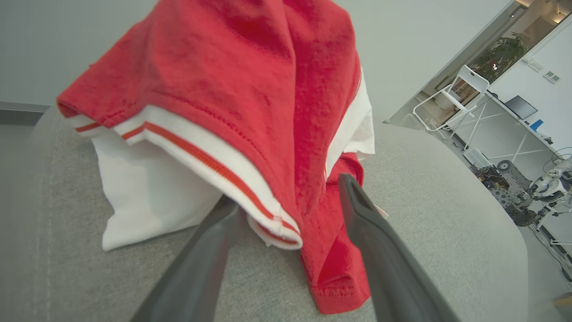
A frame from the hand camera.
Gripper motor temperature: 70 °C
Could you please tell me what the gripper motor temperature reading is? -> 70 °C
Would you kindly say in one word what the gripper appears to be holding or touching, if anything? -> Fabric
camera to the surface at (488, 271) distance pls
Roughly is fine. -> Close to 33 cm.
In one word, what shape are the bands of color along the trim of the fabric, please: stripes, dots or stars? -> Stripes
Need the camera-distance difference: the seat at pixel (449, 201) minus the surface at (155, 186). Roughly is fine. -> 26 cm more distance.
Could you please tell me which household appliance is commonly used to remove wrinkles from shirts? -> A clothes iron
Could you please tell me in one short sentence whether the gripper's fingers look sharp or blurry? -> The gripper's fingers look dark and blurry.
